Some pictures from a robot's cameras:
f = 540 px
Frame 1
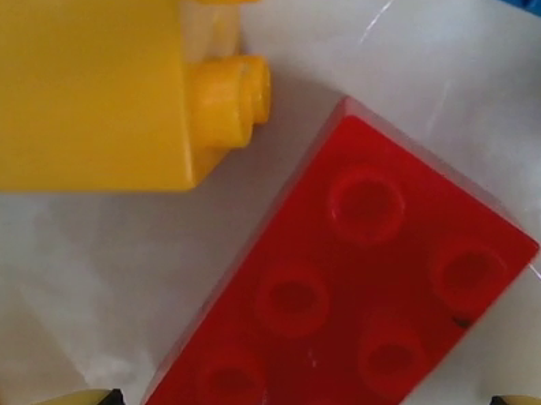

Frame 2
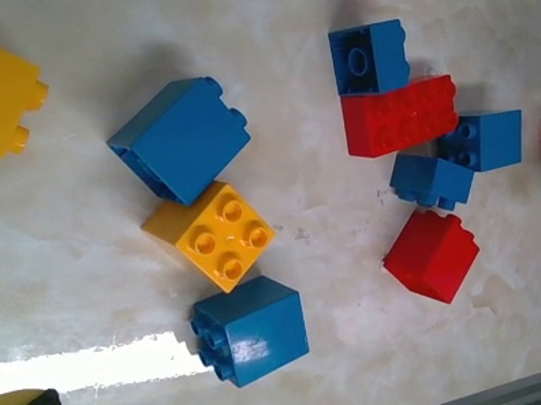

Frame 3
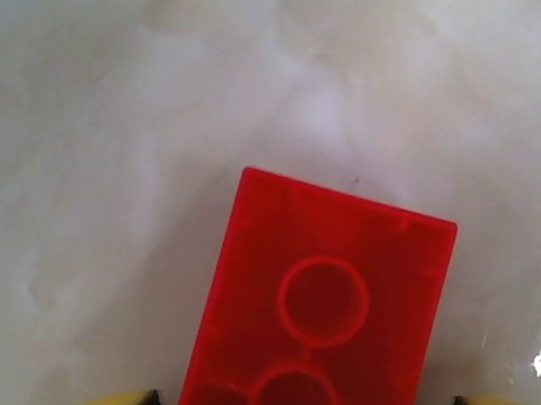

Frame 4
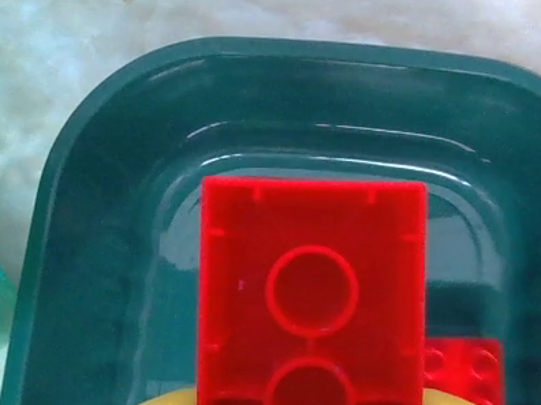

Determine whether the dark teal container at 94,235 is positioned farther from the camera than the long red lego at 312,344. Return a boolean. True
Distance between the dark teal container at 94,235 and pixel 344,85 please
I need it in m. Approx. 0.089 m
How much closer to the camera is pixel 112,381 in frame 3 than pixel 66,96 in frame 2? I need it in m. 0.113 m
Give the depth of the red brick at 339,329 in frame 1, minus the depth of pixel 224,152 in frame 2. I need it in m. -0.138 m
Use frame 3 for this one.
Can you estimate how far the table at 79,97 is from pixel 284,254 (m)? Approx. 0.053 m
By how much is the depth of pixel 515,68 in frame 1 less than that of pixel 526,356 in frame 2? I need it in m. 0.323 m
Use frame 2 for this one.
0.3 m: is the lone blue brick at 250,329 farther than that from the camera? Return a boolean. False
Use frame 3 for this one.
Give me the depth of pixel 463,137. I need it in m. Approx. 0.098 m
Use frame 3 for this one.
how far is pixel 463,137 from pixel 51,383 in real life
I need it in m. Approx. 0.088 m
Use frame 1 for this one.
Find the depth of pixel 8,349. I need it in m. Approx. 0.106 m
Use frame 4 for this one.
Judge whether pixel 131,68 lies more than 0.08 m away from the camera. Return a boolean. True
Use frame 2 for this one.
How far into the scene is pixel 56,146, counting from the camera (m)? Approx. 0.210 m
